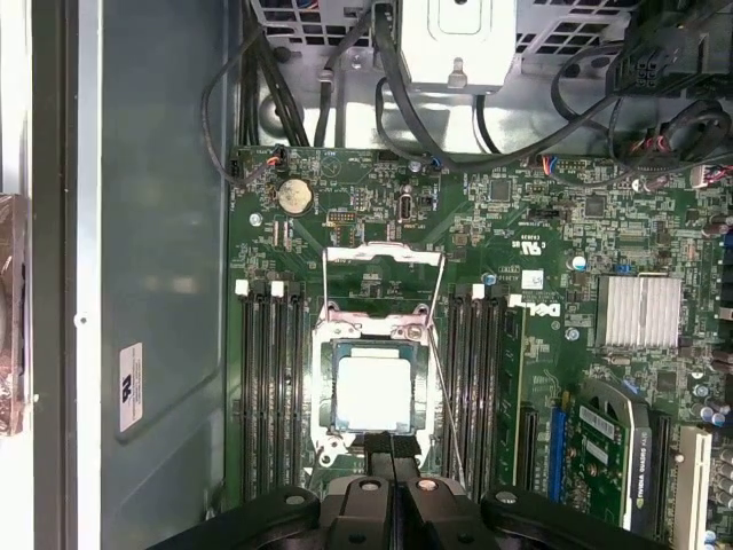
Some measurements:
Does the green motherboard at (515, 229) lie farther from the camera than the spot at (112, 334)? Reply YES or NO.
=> YES
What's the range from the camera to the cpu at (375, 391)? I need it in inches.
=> Measured from the camera, the cpu at (375, 391) is 10.9 inches away.
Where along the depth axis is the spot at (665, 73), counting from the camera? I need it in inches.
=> The spot at (665, 73) is at a depth of 7.7 inches.
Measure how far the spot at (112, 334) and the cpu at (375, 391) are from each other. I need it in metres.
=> As the crow flies, the spot at (112, 334) to the cpu at (375, 391) is 0.159 metres.
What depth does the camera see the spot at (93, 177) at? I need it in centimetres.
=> From the viewpoint of this photo, the spot at (93, 177) is 12.8 centimetres away.
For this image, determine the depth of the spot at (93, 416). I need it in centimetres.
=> The range from the camera to the spot at (93, 416) is 13.1 centimetres.
